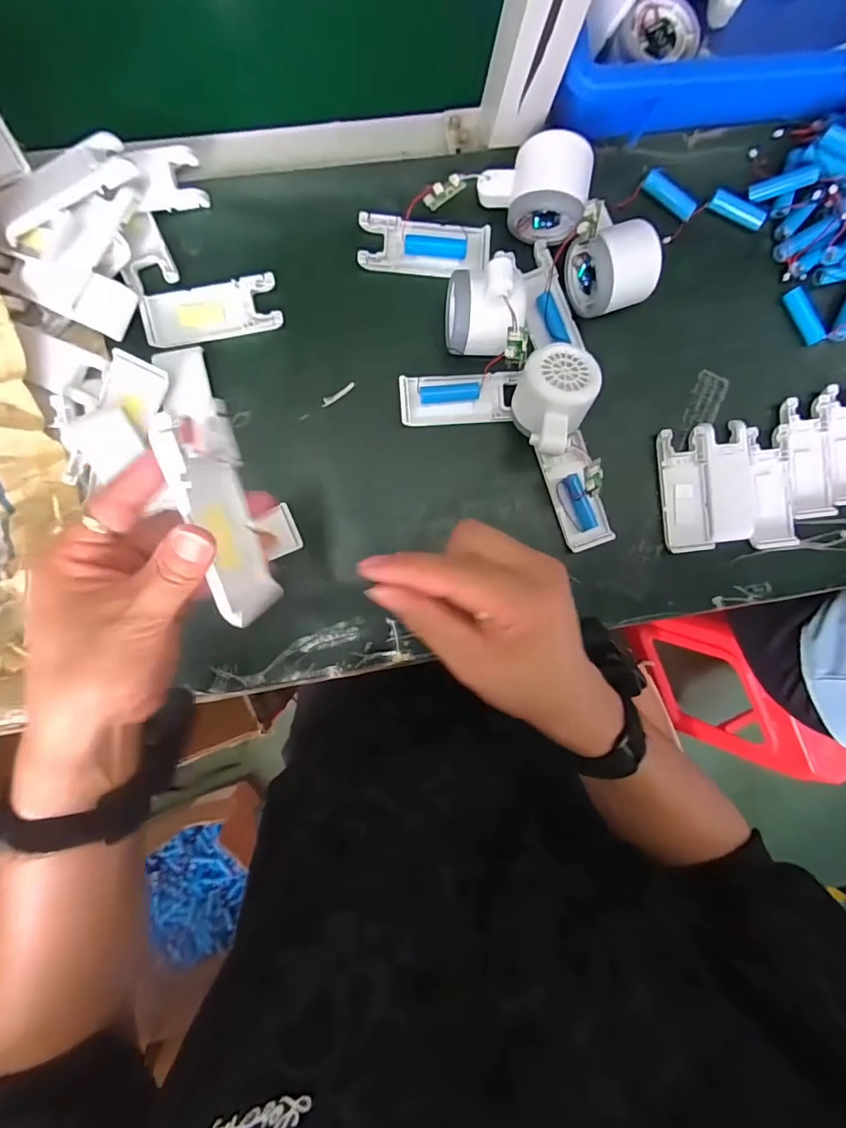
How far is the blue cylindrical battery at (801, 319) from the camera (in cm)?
42.4
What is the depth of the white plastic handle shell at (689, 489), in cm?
42.3
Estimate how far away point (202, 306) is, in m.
0.382
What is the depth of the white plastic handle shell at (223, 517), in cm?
23.9
